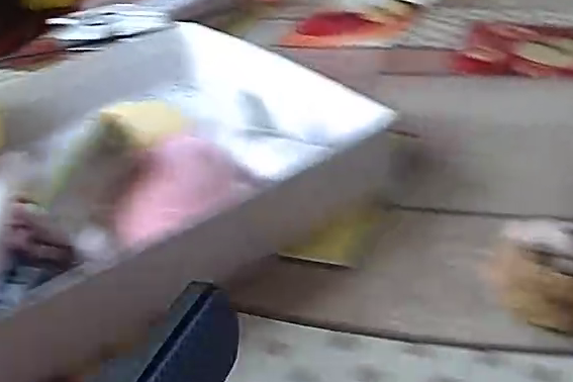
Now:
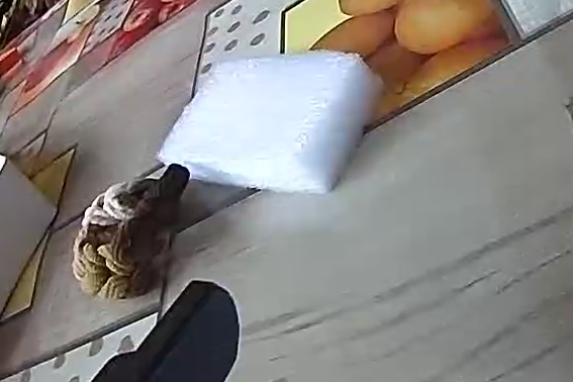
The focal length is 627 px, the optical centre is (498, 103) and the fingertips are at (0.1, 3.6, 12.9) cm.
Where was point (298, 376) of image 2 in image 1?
out of view
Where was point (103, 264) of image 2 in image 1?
[565, 293]
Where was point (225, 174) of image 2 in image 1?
out of view
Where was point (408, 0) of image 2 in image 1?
out of view
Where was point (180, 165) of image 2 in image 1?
out of view
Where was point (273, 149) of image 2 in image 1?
out of view
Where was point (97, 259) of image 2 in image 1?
[563, 286]
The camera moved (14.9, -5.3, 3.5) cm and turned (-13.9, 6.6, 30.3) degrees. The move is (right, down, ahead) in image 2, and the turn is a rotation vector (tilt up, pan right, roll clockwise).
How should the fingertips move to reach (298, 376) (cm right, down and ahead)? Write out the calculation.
In image 1: out of view, so can't triangulate
Depth by eye ≈ 14.1 cm
Right of the camera ≈ -5.0 cm
Down from the camera ≈ 6.8 cm
Offset = (right, down, depth) - fingertips = (-5.0, 6.8, 14.1) - (0.1, 3.6, 12.9) = (-5.1, 3.2, 1.2) cm
If I closed now, would that point be between the fingertips? no
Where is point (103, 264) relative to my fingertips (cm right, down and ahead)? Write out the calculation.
In image 1: (565, 293)
Lens distortion: too large to triangulate
Depth by eye ≈ 17.7 cm
Right of the camera ≈ -13.4 cm
Down from the camera ≈ 5.5 cm
Offset = (right, down, depth) - fingertips = (-13.4, 5.5, 17.7) - (0.1, 3.6, 12.9) = (-13.5, 1.9, 4.8) cm
If I closed now, would that point be between the fingertips? no
